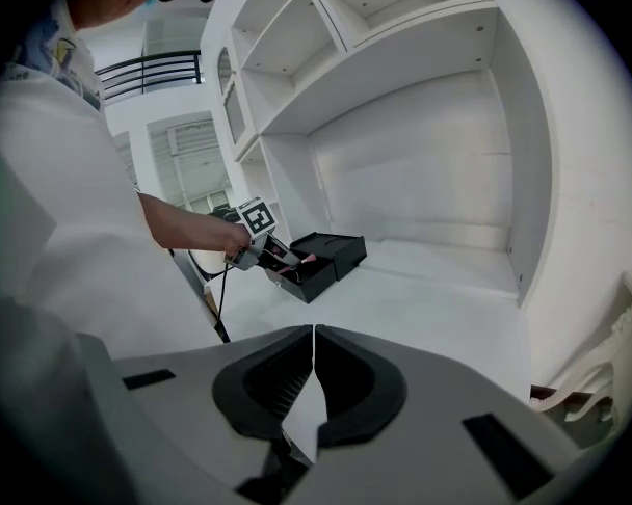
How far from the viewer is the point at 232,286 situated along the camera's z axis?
1.851 ft

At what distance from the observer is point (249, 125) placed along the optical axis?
0.461m

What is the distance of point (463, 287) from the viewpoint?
256 mm

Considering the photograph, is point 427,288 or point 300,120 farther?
point 300,120

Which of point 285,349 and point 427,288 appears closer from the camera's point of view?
point 285,349

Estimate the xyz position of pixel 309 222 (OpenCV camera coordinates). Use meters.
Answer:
(-0.029, -0.126, 0.662)

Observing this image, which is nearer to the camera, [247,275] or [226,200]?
[247,275]

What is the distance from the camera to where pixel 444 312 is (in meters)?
0.234

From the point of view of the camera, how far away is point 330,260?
41.8 centimetres

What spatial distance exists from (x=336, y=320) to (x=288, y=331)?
9.20 inches

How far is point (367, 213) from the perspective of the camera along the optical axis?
0.592 m

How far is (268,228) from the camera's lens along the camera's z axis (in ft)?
1.057

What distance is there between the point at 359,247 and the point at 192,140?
3252 mm

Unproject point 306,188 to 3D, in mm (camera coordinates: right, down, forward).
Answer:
(-41, -267, 631)

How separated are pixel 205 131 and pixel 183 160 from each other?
942 mm

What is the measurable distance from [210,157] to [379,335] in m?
4.193

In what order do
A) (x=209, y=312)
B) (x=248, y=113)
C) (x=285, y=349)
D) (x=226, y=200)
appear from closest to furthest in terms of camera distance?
(x=285, y=349) < (x=248, y=113) < (x=209, y=312) < (x=226, y=200)

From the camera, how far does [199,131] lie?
5.876ft

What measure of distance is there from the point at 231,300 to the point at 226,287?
0.128 meters

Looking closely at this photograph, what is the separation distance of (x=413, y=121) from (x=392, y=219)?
0.327m

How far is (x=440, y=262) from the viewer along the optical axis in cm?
34.6

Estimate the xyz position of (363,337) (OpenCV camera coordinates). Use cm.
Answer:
(2.8, 5.0, 8.5)

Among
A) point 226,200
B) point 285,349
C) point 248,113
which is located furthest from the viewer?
point 226,200
